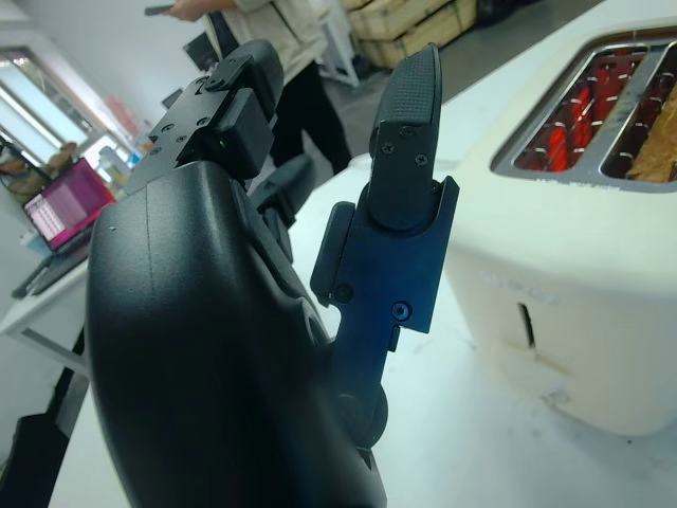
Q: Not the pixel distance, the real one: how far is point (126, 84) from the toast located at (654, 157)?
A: 2931 mm
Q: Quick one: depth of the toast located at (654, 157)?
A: 126 mm
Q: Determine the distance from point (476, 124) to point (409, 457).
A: 382 mm
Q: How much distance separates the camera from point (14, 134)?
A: 1867 mm
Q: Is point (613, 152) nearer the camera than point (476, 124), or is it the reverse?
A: point (613, 152)
